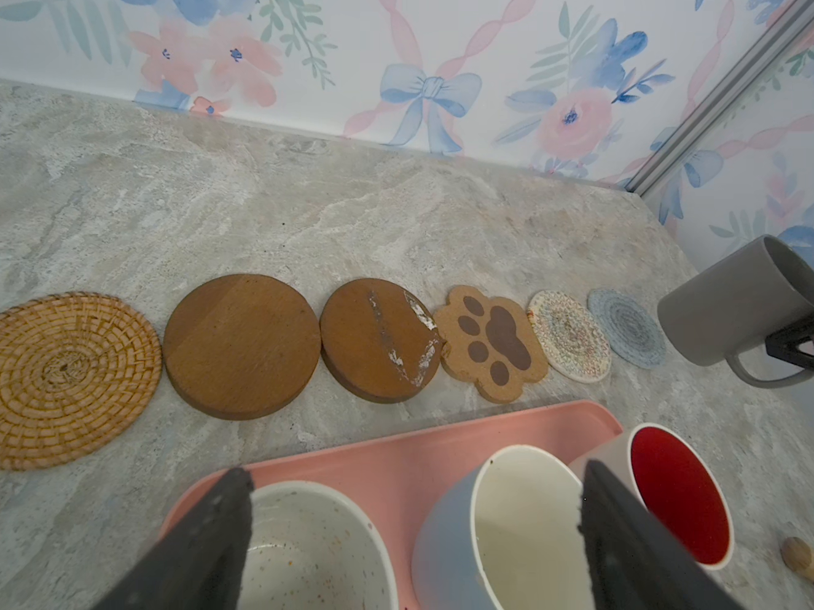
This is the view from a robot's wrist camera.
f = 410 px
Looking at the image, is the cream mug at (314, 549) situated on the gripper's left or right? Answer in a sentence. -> To grasp the cream mug at (314, 549), the jaws have to slide left.
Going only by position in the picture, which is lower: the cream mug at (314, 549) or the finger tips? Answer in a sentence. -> In the picture, the cream mug at (314, 549) appears lower than the finger tips.
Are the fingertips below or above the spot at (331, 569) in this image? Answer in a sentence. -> The fingertips appear above the spot at (331, 569) in the image.
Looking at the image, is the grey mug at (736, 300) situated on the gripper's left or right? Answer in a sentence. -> To grasp the grey mug at (736, 300), the jaws have to slide right.
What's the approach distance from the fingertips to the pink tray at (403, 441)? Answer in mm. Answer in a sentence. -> Projected onto the approach axis, the distance from the fingertips to the pink tray at (403, 441) comes to 148 mm.
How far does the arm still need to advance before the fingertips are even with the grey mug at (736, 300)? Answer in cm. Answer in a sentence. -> To be level with the grey mug at (736, 300), the gripper must still advance 25.5 cm.
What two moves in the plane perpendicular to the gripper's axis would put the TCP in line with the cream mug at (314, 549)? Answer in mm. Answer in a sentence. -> The in-plane displacement from the gripper axis to the cream mug at (314, 549) amounts to 52 mm to the left and 145 mm down.
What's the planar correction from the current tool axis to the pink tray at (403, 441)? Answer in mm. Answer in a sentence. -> In the end effector's frame, pointing the fingers straight at the pink tray at (403, 441) calls for a shift of 5 mm to the left and 167 mm down.
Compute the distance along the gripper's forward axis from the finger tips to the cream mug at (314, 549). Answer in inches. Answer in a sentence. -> Along the gripper's pointing direction, the cream mug at (314, 549) lies ahead of the fingertips by 2.6 in.
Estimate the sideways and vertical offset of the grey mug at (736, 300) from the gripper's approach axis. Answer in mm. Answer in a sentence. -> The alignment correction needed for the grey mug at (736, 300) in gripper coordinates is 299 mm to the right and 123 mm down.
